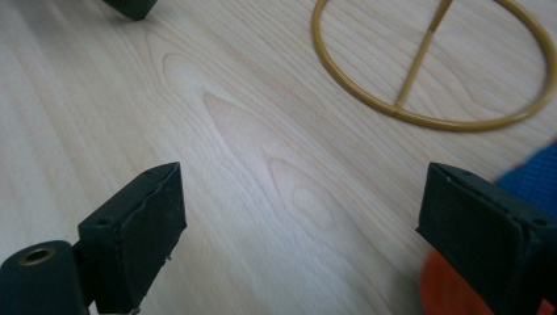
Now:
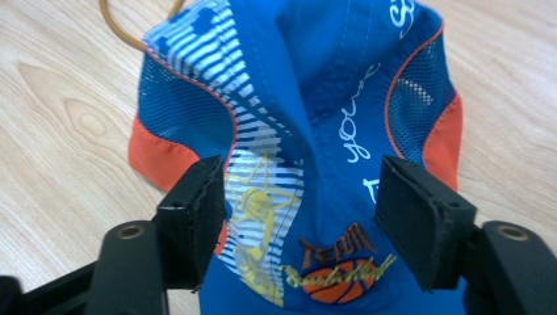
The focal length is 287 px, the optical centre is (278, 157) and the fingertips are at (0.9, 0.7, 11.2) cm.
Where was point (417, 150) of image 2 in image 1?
out of view
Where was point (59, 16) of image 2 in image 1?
[258, 43]
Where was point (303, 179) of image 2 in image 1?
out of view
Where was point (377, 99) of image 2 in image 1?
out of view
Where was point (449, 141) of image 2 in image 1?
out of view
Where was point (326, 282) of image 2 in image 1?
out of view
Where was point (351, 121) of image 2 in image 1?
out of view
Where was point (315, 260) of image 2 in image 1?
out of view
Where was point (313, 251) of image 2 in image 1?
out of view
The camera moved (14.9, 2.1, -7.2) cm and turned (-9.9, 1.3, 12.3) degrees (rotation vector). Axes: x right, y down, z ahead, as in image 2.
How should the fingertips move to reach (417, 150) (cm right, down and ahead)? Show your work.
Match in image 1: out of view, so can't triangulate
Depth by eye: about 16.5 cm
Right of the camera = (x - centre x) * depth / focal length = (417 - 278) * 16.5 / 287 = 8.0 cm
Down from the camera = (y - centre y) * depth / focal length = (150 - 157) * 16.5 / 287 = -0.4 cm
From the fingertips = (right, down, depth) - fingertips = (8.0, -0.4, 16.5) - (0.9, 0.7, 11.2) = (7.1, -1.1, 5.3) cm
Is that point where the fingertips would close? no
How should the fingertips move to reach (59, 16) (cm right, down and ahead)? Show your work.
Match in image 1: (258, 43)
Lens distortion: small
Without the rotation = (258, 43) rotated by (9.9, -1.3, -12.3) degrees = (218, -11)
Shift in x = 218 - 59 = 159 px
Pixels from centre = 218 - 278 = -60 px
Depth = (focal length * move right - pixels from centre * move ahead) / shift = (287 * 14.9 - (-60) * (-7.2)) / 159 = (4276.3 - 432) / 159 = 3844.3 / 159 = 24.2 cm
Right of the camera: about -18.6 cm
Down from the camera: about -12.0 cm
From the fingertips = (right, down, depth) - fingertips = (-18.6, -12.0, 24.2) - (0.9, 0.7, 11.2) = (-19.5, -12.7, 13.0) cm
Is that point where the fingertips would close? no
